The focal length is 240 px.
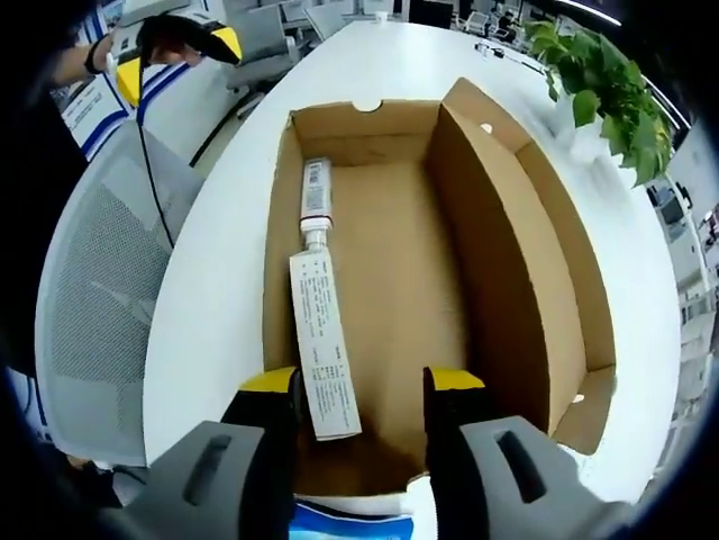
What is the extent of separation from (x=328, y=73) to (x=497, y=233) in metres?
0.51

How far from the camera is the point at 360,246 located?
22.0 centimetres

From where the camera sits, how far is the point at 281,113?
1.081ft

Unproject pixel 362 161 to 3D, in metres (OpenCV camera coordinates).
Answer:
(0.002, -0.121, 0.255)

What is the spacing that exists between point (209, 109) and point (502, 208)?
2114 millimetres

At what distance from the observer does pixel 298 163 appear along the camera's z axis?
0.21m

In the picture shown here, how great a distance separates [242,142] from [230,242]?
18.8 cm

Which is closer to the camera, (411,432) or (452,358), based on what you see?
(411,432)

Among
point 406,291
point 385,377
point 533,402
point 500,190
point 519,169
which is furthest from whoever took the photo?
point 519,169

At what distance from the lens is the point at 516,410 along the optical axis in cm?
10.9

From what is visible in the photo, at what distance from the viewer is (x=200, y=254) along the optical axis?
22.8 cm

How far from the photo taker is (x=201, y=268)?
0.725 ft

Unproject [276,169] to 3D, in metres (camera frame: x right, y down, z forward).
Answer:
(-0.062, -0.072, 0.158)

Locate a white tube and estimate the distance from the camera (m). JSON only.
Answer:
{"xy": [317, 191], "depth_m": 0.215}

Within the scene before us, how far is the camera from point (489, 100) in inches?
7.16

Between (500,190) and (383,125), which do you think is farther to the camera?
(383,125)

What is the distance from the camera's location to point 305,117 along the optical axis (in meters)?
0.19

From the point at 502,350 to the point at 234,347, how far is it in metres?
0.23
